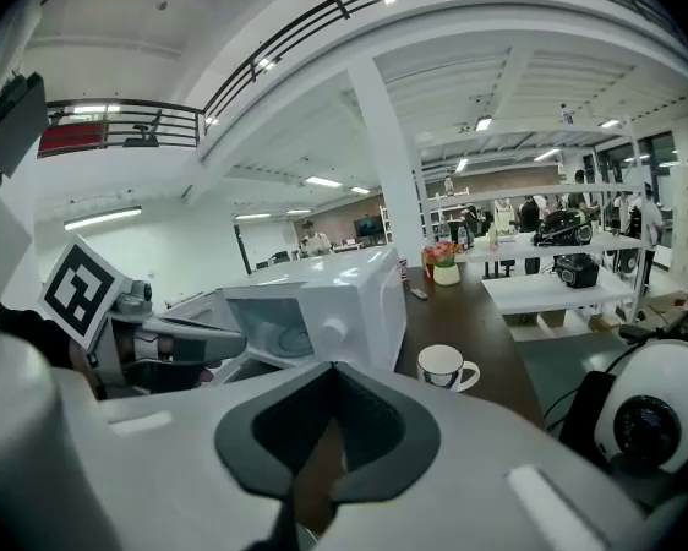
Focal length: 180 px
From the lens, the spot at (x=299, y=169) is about 339cm away.
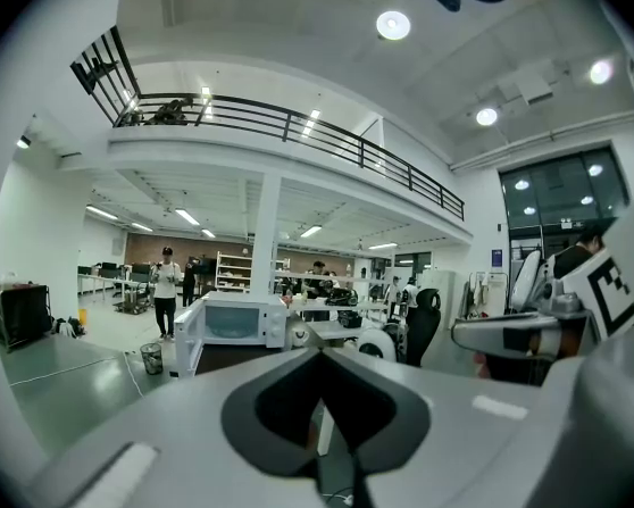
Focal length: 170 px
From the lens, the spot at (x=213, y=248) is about 529cm away.
